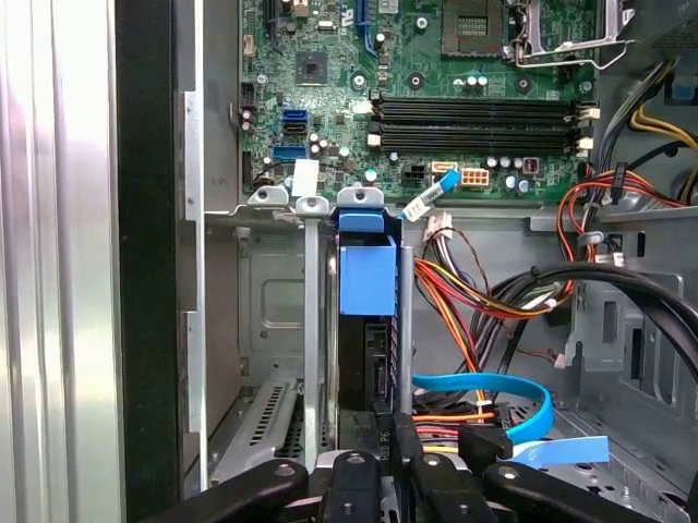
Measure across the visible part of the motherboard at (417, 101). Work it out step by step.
Real span ≈ 24.1 cm
Opposite edges: (241, 101), (592, 101)
Apparent span = 592 − 241 = 351 px
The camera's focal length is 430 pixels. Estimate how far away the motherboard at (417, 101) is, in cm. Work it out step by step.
Depth = focal length × real span / apparent span = 430 × 24.1 / 351 = 29.5 cm
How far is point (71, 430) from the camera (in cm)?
32.7
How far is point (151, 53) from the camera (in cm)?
14.1
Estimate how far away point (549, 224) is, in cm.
30.7
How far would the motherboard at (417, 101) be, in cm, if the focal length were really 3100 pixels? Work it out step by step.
Depth = focal length × real span / apparent span = 3100 × 24.1 / 351 = 212.8 cm
